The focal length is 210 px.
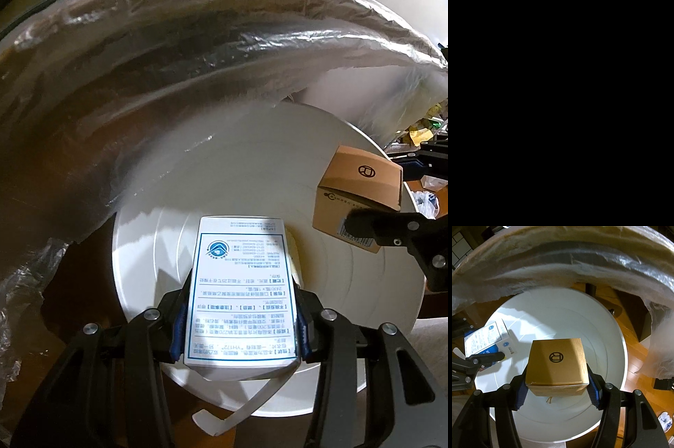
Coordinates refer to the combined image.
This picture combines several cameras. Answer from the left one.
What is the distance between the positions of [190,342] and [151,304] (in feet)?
0.266

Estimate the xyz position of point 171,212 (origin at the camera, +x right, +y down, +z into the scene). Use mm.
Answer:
(-45, -10, 177)

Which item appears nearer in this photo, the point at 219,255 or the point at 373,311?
the point at 219,255

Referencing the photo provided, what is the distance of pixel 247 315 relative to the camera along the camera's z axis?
74 millimetres

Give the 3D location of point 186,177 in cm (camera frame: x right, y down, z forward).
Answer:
(-3.3, -4.1, 17.9)

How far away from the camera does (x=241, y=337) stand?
0.222ft

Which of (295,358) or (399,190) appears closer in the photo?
(295,358)

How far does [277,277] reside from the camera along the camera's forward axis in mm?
84

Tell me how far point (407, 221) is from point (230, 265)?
101mm

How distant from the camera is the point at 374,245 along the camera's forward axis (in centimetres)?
11.2

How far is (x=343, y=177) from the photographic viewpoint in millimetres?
110

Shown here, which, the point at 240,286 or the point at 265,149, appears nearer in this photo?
the point at 240,286

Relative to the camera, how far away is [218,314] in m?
0.074

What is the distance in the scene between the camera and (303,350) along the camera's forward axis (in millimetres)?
60

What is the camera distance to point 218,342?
0.220ft

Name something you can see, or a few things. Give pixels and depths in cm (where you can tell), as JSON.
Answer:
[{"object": "loose white strip", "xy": [241, 410]}, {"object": "round white plastic bin", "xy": [137, 248], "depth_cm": 14.5}]

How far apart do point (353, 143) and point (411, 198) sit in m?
0.082

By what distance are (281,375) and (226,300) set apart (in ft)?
0.131
